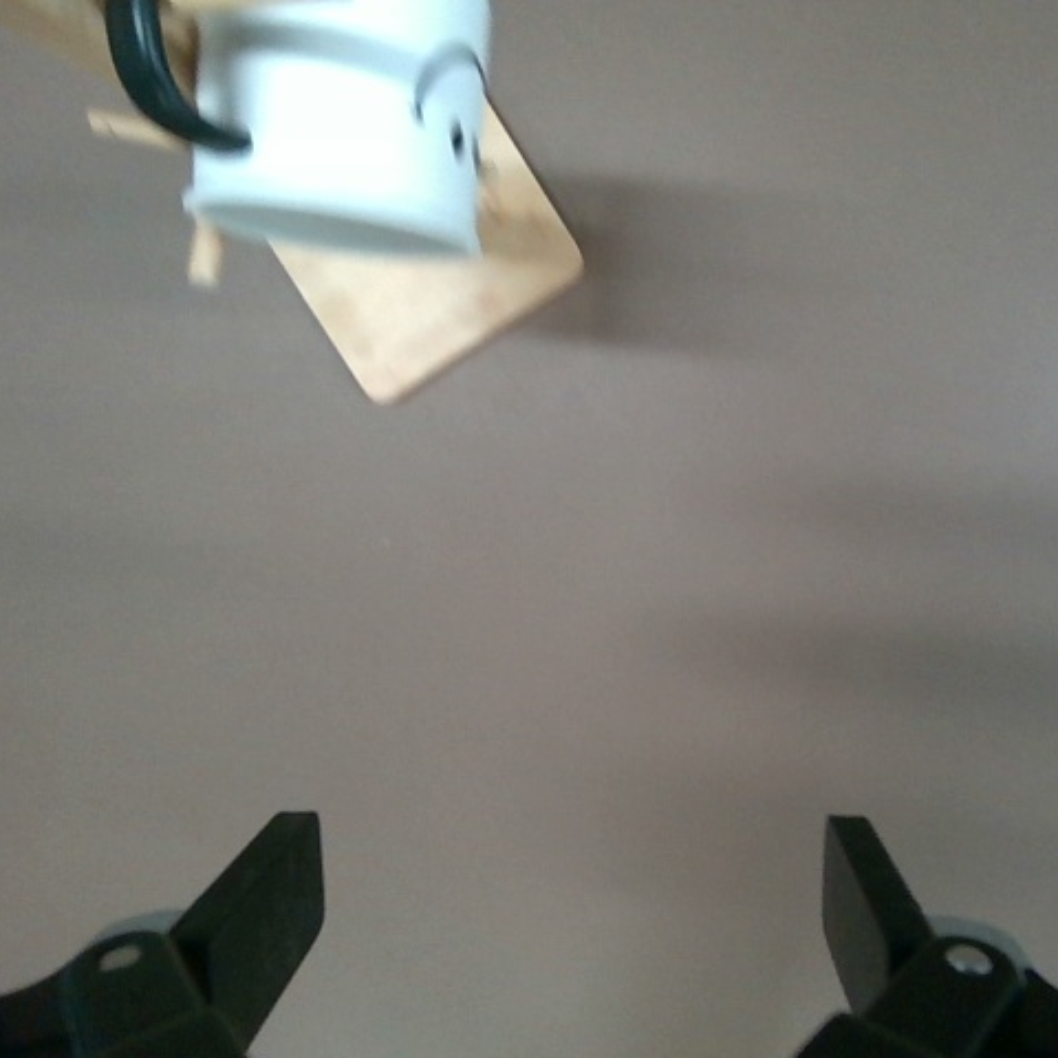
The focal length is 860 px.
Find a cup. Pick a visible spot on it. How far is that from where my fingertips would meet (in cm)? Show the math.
Where the fingertips would meet: pixel (572, 861), depth ≈ 16.4 cm
Cup: pixel (333, 131), depth ≈ 24.5 cm
Ahead = object depth − fingertip depth = 24.5 − 16.4 = 8.1 cm
Right of the fingertips ≈ -7.4 cm
Down from the fingertips ≈ -18.0 cm
Straight-line distance = √(ahead² + right² + down²) = √(8.1² + (-7.4)² + (-18.0)²) = 21.1 cm
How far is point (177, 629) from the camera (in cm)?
58.0
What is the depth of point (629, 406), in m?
0.537
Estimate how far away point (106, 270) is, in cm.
54.7
